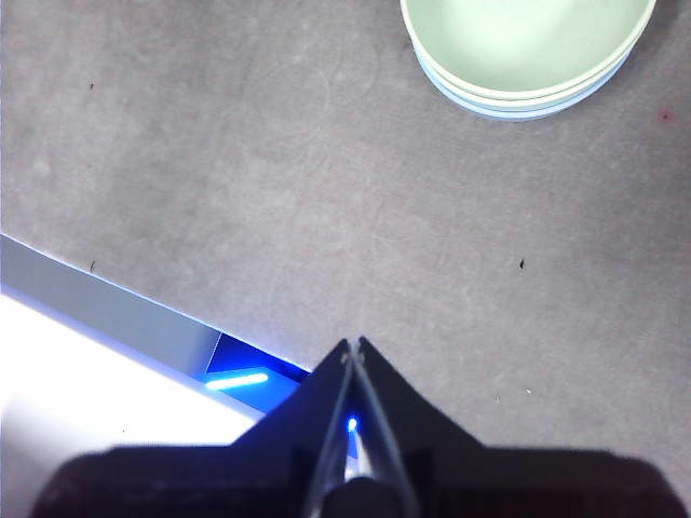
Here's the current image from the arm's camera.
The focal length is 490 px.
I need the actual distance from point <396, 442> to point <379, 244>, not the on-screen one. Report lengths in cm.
28.5 cm.

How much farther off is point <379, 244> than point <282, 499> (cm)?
30.9 cm.

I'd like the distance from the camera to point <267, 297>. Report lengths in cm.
38.0 cm.

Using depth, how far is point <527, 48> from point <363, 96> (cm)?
12.1 cm.

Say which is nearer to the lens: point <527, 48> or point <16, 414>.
Point <527, 48>.

